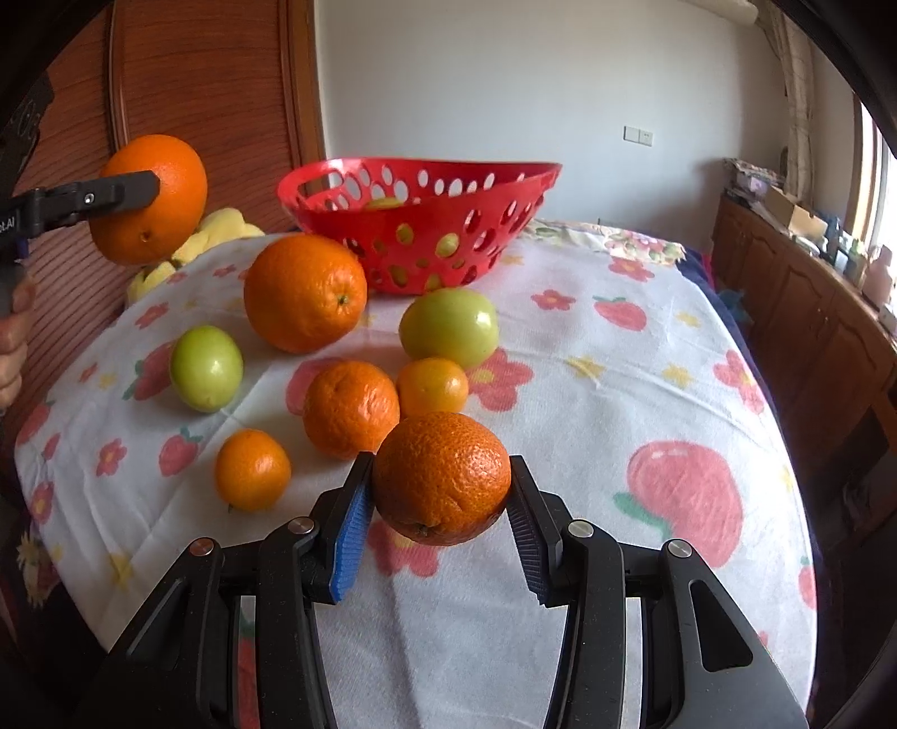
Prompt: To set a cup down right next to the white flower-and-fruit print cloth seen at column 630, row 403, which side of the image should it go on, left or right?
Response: Right

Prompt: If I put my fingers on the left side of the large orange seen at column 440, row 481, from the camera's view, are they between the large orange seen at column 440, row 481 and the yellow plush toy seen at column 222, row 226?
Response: Yes

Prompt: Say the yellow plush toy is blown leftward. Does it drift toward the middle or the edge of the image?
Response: The edge

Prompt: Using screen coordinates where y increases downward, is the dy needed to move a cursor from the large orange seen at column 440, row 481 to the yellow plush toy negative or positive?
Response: Negative

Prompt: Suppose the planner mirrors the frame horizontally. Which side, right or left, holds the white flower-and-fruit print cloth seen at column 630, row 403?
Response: Left

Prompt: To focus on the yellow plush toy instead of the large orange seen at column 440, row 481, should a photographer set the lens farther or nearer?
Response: Farther

